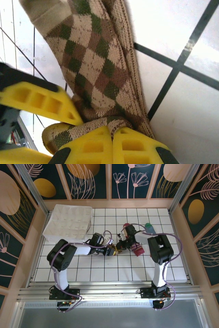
How long is a straight line from the fingertips to the argyle sock seen at column 92, row 61? Report lengths in centimeters.
5.5 cm

